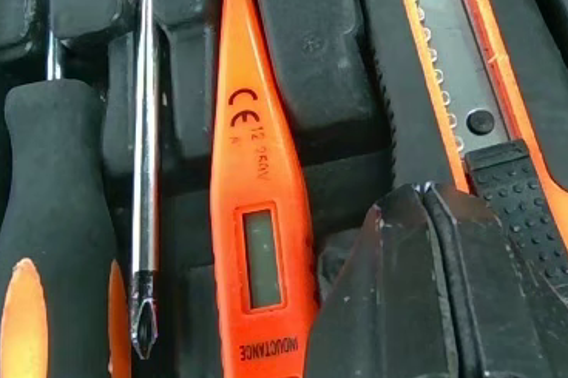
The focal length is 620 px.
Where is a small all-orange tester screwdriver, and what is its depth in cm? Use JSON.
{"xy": [260, 207], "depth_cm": 11.0}
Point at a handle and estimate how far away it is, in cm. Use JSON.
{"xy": [57, 354], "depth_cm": 10.3}
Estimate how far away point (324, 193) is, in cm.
12.1
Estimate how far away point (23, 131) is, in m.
0.121
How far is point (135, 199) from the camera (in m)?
0.116
